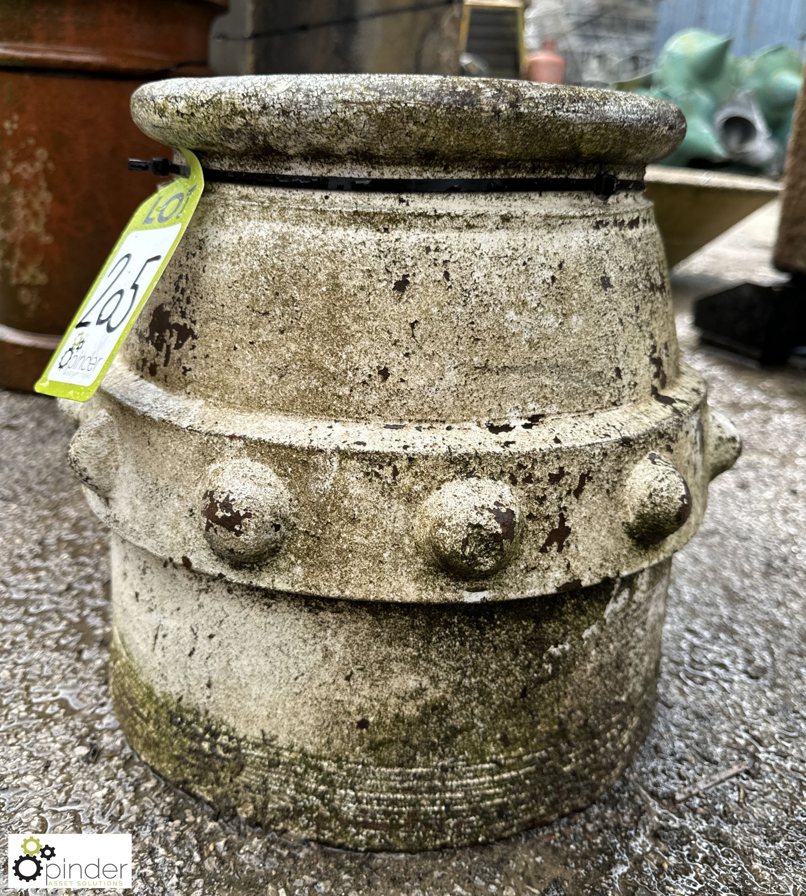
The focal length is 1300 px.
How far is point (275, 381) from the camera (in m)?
0.580
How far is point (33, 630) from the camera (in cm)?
80.5
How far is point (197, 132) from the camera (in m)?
0.584
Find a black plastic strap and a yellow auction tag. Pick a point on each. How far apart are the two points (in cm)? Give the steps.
Black plastic strap: pixel (426, 183), depth: about 57.0 cm
Yellow auction tag: pixel (122, 288), depth: about 61.5 cm
Gap across the image: about 14.9 cm
Depth gap = 61.5 - 57.0 = 4.5 cm
Total distance = sqrt(gap across the image^2 + depth gap^2) = sqrt(14.9^2 + 4.5^2) = 15.6 cm
